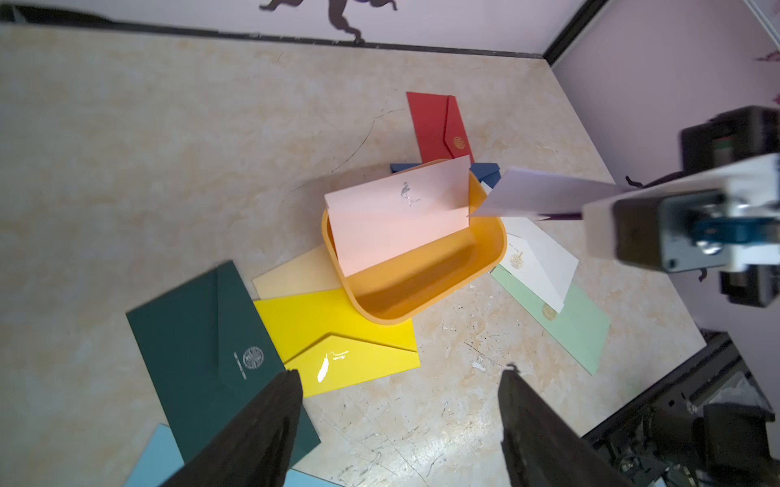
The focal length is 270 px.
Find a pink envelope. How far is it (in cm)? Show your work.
Location: (394, 214)
Endpoints: (393, 174), (415, 247)
Size in pixels = √((415 − 393)² + (247 − 174)²) = 76 px
True size ≈ 10.9 cm
Depth = focal length × true size / size in pixels = 270 × 10.9 / 76 = 38.7 cm
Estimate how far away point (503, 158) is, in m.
0.547
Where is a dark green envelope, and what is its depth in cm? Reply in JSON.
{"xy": [212, 360], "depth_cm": 29.5}
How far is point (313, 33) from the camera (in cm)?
51.9
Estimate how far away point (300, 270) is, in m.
0.355
